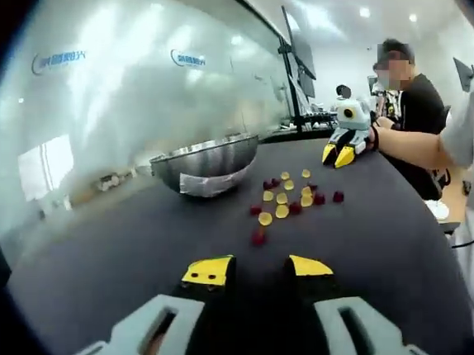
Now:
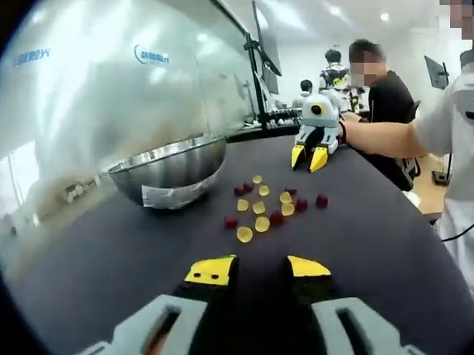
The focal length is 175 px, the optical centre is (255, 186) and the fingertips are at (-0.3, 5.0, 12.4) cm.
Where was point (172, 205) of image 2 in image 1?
[205, 193]
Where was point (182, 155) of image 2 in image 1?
[218, 149]
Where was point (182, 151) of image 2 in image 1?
[218, 146]
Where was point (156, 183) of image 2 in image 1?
[193, 172]
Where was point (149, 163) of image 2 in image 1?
[187, 154]
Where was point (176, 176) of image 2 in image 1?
[211, 166]
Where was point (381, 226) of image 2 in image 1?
[390, 222]
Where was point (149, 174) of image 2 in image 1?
[186, 164]
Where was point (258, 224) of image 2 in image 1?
[278, 211]
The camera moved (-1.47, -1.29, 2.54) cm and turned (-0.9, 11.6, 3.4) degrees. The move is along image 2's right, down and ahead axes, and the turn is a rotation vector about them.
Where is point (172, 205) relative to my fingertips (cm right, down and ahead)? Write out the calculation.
Same point in image 1: (205, 193)
Lens distortion: too large to triangulate
Estimated depth ≈ 21.6 cm
Right of the camera ≈ -11.2 cm
Down from the camera ≈ 2.6 cm
From the fingertips = (right, down, depth) - fingertips = (-11.2, 2.6, 21.6) - (-0.3, 5.0, 12.4) = (-10.9, -2.4, 9.2) cm
Between the fingers? no
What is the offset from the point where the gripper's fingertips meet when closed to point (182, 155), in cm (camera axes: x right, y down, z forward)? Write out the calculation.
Same point in image 1: (218, 149)
Lens distortion: small
With the camera's turn undone = (218, 149) rotated by (0.9, -11.6, -3.4) degrees = (176, 147)
Shift in y = 147 - 155 = -8 px, too small to triangulate
Estimated depth ≈ 18.2 cm
Right of the camera ≈ -8.1 cm
Down from the camera ≈ -3.4 cm
From the fingertips = (right, down, depth) - fingertips = (-8.1, -3.4, 18.2) - (-0.3, 5.0, 12.4) = (-7.8, -8.4, 5.8) cm
Between the fingers? no
